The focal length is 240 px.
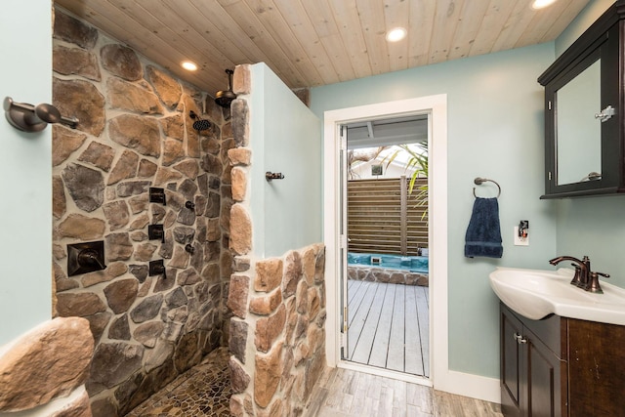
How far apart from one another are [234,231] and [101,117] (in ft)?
3.84

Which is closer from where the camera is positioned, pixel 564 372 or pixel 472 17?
pixel 564 372

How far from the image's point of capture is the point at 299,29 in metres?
1.51

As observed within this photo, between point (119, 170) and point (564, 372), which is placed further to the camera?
point (119, 170)

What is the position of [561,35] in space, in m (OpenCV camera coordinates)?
(1.60, -1.11, 1.57)

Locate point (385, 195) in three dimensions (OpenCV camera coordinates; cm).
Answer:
(159, -28, 534)

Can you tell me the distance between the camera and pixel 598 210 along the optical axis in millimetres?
1303

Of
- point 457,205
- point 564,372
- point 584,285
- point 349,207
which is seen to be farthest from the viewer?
point 349,207

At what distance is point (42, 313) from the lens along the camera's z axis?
1.93 feet

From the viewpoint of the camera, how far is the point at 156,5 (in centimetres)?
133

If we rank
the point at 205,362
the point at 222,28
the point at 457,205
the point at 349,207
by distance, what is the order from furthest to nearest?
the point at 349,207 > the point at 205,362 > the point at 457,205 > the point at 222,28

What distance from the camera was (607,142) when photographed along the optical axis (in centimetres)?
111

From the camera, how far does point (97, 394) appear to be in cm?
152

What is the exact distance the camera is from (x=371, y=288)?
14.0 feet

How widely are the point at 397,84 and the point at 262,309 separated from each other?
1.94m

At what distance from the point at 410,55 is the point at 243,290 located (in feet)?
6.38

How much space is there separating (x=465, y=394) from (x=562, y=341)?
114cm

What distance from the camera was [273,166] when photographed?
1439mm

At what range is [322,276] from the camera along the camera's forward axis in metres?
2.13

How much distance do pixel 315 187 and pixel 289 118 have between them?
65 cm

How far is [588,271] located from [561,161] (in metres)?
0.64

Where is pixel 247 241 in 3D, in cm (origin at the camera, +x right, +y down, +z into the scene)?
(-35, 18, 133)

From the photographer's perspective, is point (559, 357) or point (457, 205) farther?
point (457, 205)
